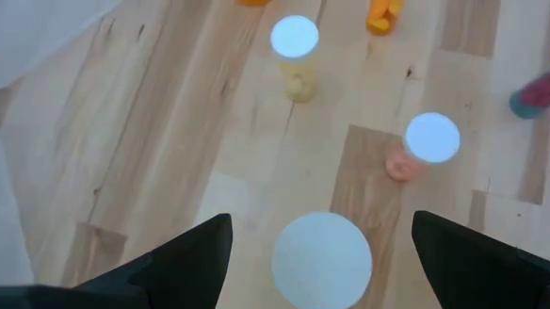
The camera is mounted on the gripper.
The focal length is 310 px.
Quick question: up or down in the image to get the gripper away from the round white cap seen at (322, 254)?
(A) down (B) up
B
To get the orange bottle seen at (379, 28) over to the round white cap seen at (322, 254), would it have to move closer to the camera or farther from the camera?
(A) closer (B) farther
A
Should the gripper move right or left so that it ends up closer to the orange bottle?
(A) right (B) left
A
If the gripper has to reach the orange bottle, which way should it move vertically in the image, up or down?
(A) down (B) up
B
